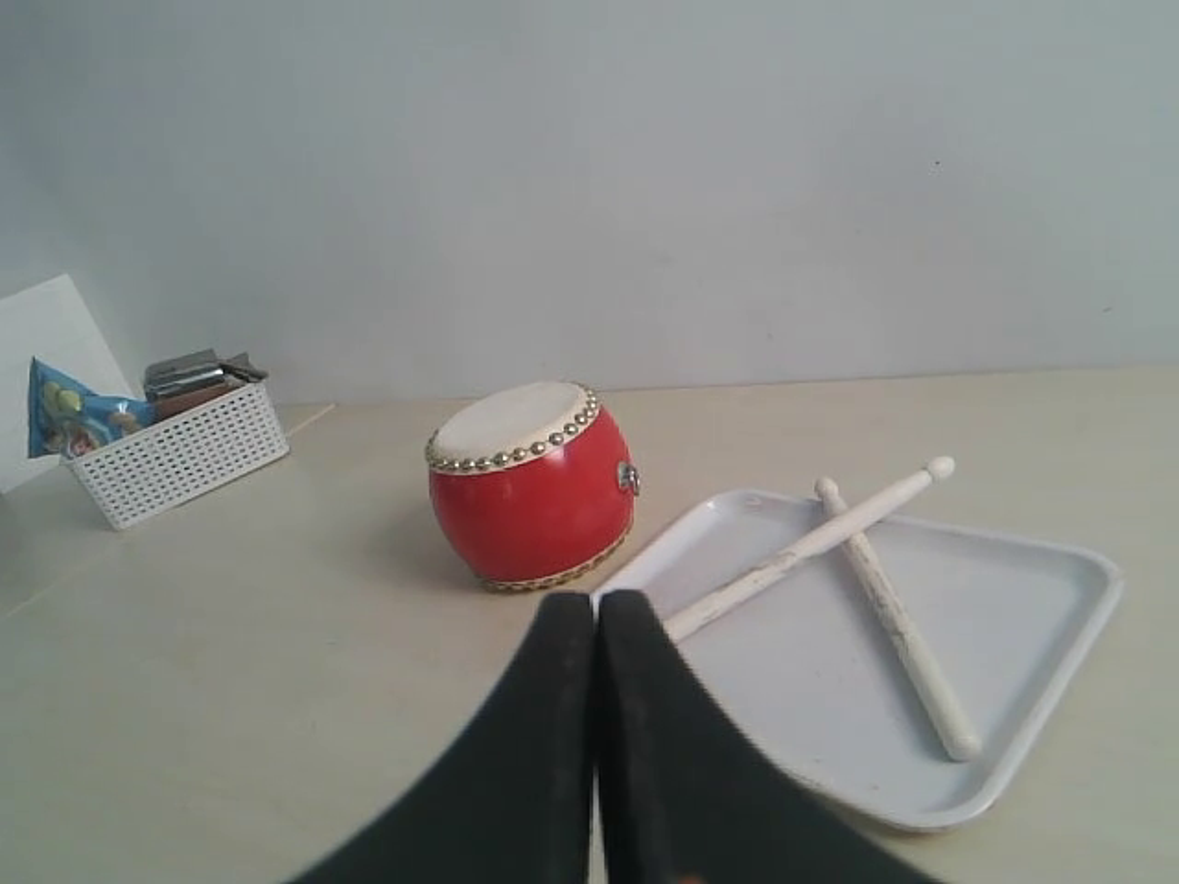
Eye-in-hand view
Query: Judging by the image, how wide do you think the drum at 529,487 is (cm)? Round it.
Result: 14 centimetres
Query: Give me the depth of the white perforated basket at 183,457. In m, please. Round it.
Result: 1.01 metres
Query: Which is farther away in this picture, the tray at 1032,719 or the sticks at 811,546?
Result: the sticks
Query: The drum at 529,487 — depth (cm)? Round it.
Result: 58 centimetres
